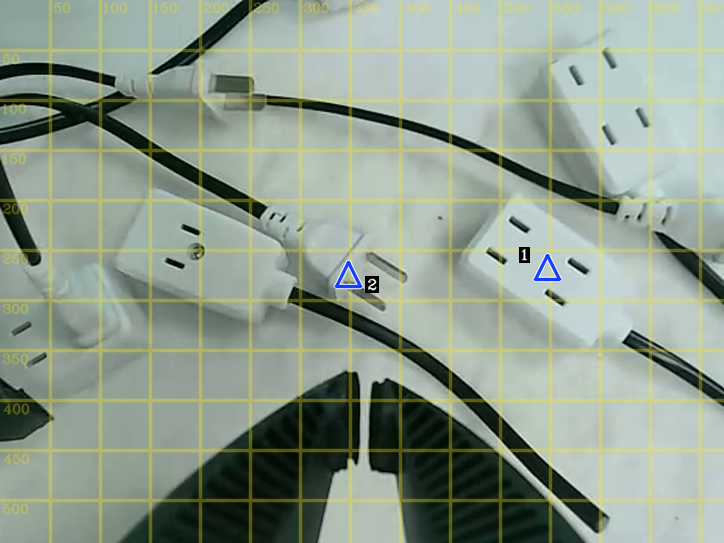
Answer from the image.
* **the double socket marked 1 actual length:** 6 cm
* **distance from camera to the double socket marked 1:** 19 cm
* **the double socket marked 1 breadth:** 3 cm
